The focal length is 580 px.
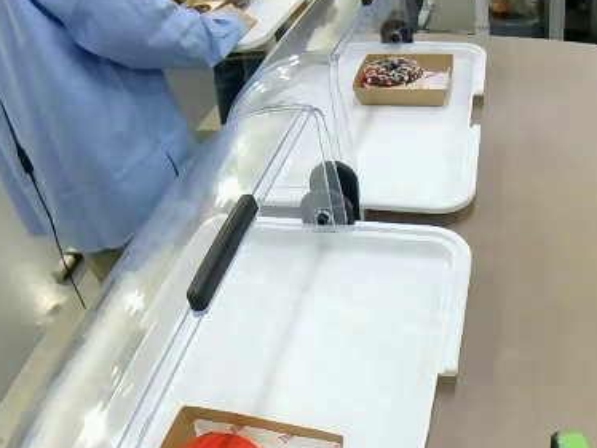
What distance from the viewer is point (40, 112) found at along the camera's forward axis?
0.743m

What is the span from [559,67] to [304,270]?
0.605 metres

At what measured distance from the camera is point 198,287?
12.81 inches

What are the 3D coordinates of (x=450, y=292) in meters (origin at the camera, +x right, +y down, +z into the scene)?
(0.142, 0.063, 0.523)

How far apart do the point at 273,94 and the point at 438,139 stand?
277 millimetres

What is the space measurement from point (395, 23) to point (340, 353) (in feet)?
2.105

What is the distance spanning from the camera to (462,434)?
43.4cm

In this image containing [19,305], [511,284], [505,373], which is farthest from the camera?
[19,305]

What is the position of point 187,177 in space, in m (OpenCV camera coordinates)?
(-0.092, -0.040, 0.478)

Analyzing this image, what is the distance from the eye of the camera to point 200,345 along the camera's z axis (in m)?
0.544

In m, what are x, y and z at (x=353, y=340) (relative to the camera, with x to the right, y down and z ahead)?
(0.050, 0.106, 0.519)

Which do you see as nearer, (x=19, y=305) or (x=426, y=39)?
(x=426, y=39)

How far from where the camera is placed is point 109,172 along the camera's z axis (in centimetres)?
80.2

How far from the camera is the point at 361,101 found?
0.839 metres

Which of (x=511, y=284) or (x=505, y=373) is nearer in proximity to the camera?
(x=505, y=373)

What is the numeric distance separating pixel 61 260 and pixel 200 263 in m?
1.937

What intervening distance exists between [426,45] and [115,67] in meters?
0.509

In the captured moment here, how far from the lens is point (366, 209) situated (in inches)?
25.45

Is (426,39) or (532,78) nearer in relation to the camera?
(532,78)

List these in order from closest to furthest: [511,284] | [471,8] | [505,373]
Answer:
[505,373], [511,284], [471,8]

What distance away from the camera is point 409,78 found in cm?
83.7

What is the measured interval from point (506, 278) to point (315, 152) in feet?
0.805

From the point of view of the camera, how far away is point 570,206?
0.618 metres
